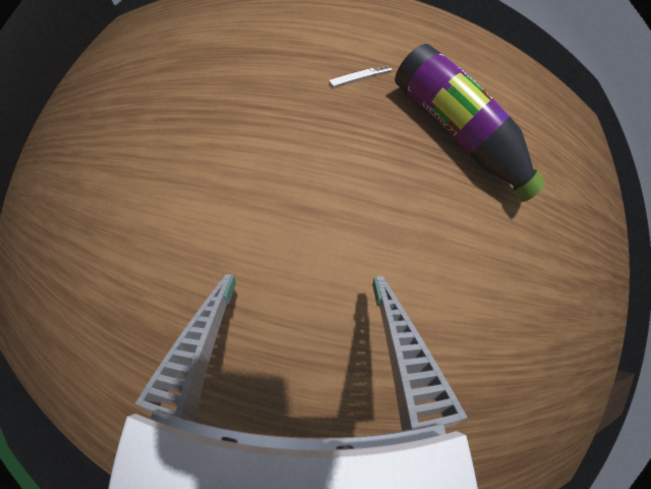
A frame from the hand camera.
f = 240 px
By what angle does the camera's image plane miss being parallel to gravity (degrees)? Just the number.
80
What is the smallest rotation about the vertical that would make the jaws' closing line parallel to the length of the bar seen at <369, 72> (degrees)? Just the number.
30
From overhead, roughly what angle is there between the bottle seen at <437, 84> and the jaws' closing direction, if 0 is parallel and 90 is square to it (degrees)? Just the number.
49
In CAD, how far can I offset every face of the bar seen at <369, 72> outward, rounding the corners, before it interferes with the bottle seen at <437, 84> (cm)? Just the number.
2.0
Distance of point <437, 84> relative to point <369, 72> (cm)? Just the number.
7.4
